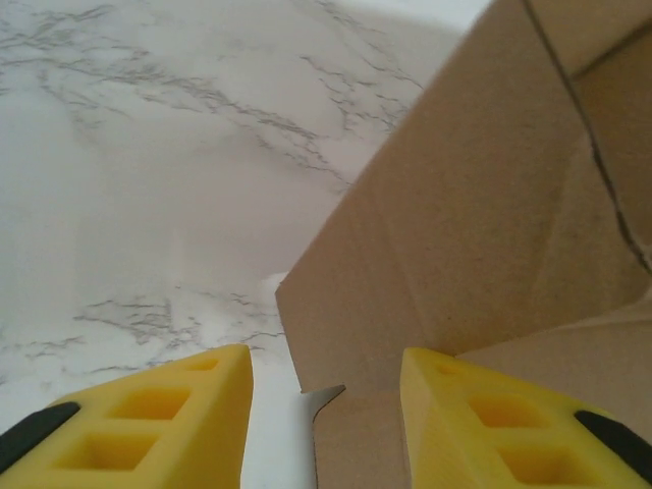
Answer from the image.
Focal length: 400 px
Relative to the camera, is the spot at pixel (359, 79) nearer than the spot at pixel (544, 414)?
no
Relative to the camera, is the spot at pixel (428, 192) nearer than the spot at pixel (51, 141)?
yes
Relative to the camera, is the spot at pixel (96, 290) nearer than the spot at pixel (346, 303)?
no
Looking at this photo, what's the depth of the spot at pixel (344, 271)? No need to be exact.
5 inches
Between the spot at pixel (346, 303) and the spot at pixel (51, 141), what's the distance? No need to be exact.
6 inches
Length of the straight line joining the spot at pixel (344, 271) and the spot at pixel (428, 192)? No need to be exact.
2 inches
